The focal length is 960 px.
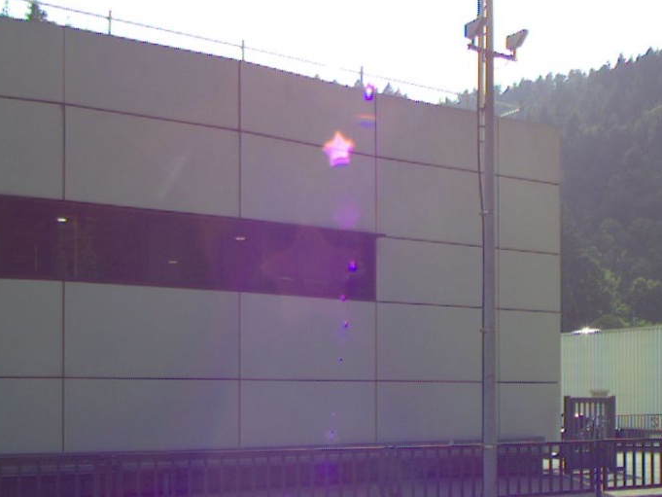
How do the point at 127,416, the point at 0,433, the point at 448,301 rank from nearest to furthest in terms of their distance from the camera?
the point at 0,433 → the point at 127,416 → the point at 448,301

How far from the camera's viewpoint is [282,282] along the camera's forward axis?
1754 centimetres

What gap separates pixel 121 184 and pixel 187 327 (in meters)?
2.46

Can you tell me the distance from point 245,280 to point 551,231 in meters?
7.30

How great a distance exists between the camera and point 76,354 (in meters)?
15.0

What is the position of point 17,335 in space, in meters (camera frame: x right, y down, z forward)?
(-4.77, 1.29, 14.58)

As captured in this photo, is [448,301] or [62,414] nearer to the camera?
[62,414]

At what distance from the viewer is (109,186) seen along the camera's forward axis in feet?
50.9

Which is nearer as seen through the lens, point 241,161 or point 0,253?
point 0,253

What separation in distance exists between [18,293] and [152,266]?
7.89ft

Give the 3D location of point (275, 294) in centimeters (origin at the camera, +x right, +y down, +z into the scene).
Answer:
(-98, 79, 1695)

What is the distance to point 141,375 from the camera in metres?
15.4

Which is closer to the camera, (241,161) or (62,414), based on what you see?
(62,414)

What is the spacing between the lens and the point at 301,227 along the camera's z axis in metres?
17.7

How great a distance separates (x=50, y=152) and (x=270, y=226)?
13.6 ft

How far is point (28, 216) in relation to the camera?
50.5 feet

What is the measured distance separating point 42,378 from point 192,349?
2504 millimetres

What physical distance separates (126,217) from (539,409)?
9.53 meters

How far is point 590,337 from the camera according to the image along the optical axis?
4164cm

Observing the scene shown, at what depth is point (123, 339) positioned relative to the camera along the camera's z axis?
50.4 ft

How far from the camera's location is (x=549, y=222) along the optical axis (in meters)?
20.8

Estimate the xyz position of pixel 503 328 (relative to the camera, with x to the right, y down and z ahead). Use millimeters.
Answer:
(3588, 1619, 19871)

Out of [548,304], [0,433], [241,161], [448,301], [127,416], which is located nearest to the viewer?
[0,433]
